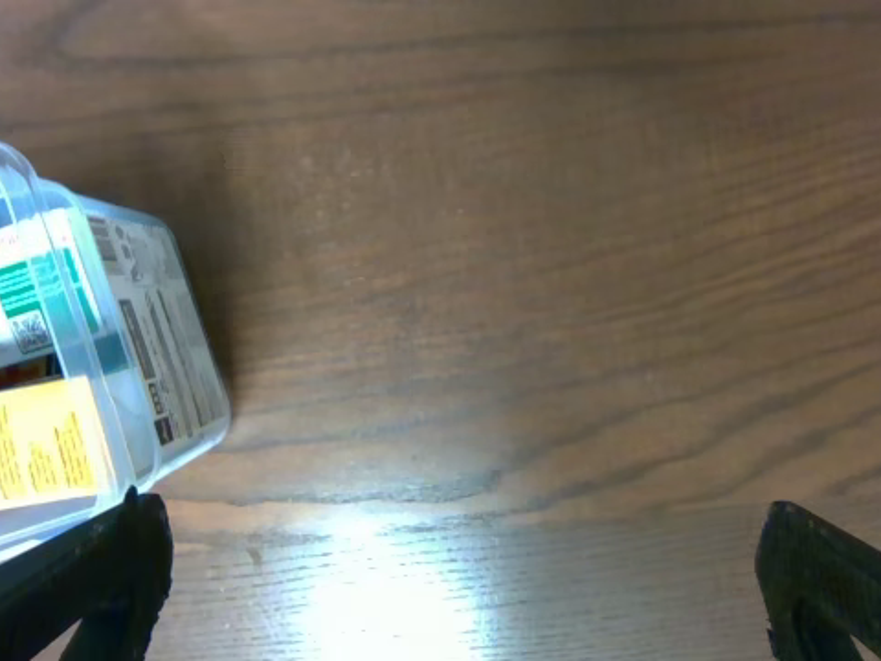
**Distance, please: fingertips to the container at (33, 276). (Unit: cm)**
17.2

